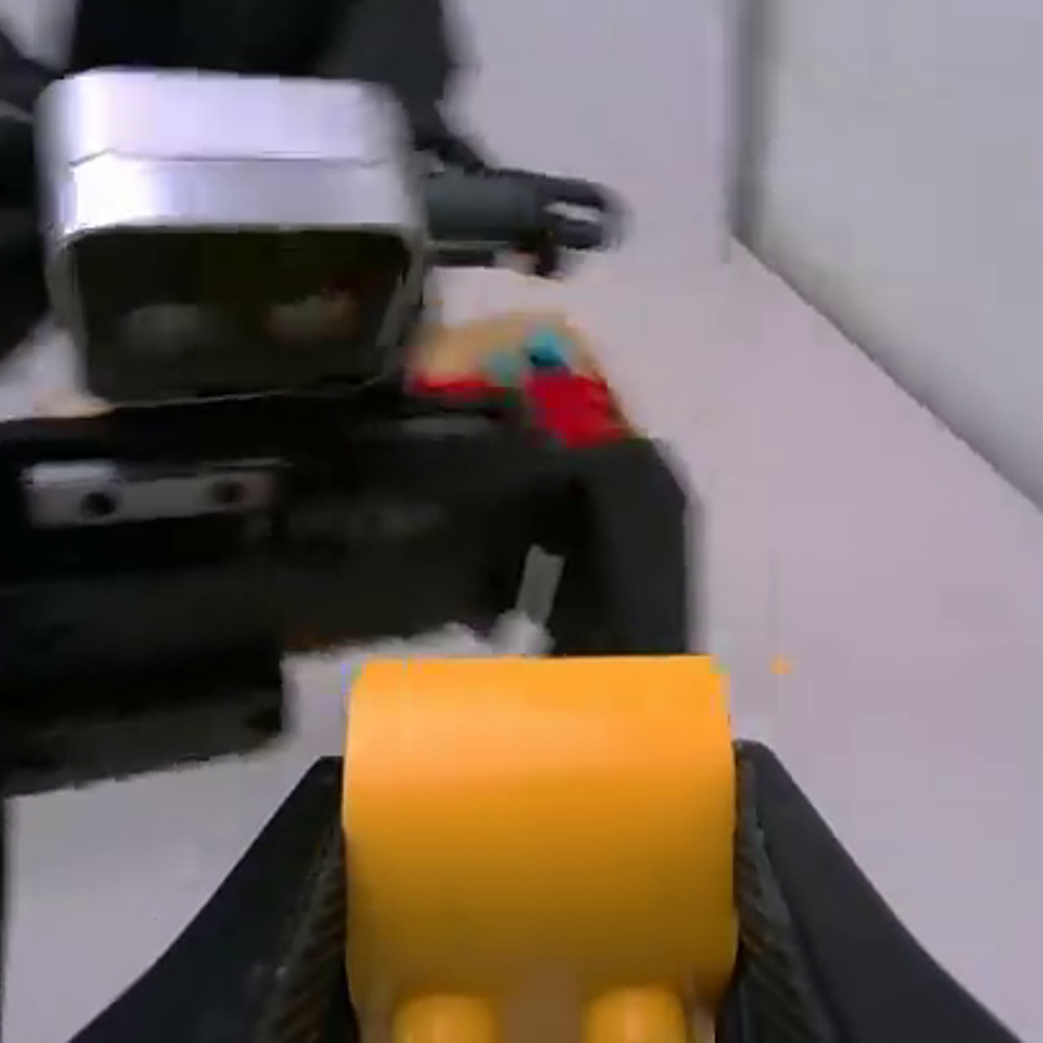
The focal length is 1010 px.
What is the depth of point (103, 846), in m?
0.399
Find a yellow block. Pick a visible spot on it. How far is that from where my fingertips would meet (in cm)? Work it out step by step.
Where the fingertips would meet: at (535, 808), depth ≈ 9.5 cm
Yellow block: at (542, 813), depth ≈ 7.5 cm
Ahead = object depth - fingertip depth = 7.5 - 9.5 = -2.0 cm
Right of the fingertips ≈ 0.0 cm
Down from the fingertips ≈ -0.7 cm
Total distance = √(ahead² + right² + down²) = √((-2.0)² + 0.0² + (-0.7)²) = 2.1 cm
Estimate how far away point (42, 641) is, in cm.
16.8
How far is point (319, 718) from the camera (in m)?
0.448
